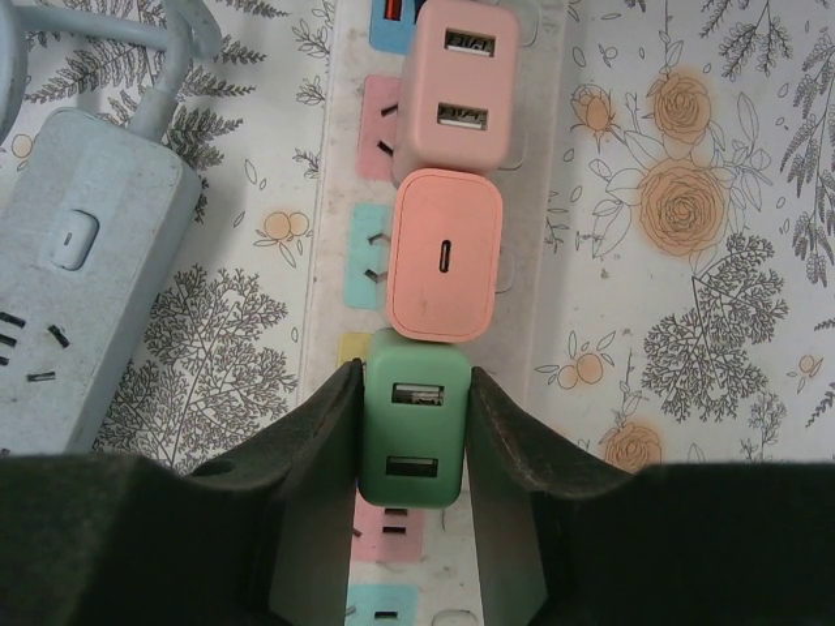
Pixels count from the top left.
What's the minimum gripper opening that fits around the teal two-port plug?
25 millimeters
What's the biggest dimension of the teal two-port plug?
41 millimeters
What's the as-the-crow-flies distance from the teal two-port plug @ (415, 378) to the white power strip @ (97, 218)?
114 millimeters
